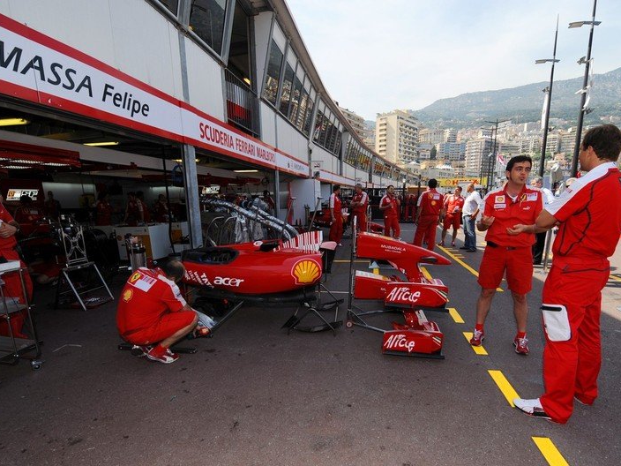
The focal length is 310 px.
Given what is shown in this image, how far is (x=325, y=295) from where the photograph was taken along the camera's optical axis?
532 cm

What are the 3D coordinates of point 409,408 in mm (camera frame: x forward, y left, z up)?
(2459, -815, -1427)

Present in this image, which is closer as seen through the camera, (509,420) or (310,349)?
(509,420)

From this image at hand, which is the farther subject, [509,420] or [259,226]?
[259,226]

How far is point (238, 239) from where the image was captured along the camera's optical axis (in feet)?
21.3

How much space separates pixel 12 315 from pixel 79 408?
5.62ft

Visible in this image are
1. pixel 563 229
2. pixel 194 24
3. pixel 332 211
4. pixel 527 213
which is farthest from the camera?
pixel 332 211

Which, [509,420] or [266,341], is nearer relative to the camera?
[509,420]

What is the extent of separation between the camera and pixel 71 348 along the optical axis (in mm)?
3727

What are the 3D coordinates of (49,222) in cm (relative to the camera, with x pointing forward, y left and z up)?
(623, 500, 19)

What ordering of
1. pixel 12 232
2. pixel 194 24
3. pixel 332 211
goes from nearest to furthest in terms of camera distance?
pixel 12 232 < pixel 194 24 < pixel 332 211

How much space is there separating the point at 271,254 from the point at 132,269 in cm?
271

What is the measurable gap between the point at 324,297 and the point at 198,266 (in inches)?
82.7

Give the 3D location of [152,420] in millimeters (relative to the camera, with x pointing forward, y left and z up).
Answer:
(2473, 1224, -1461)

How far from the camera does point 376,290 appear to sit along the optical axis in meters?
3.73

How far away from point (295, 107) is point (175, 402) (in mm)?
13207

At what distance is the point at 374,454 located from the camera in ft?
6.69

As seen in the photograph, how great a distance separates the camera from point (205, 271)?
4093 millimetres

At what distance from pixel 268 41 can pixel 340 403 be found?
998 cm

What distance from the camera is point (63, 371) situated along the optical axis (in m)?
3.24

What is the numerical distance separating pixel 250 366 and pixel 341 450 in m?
1.37

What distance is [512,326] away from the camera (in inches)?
153

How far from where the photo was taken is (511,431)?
217 cm
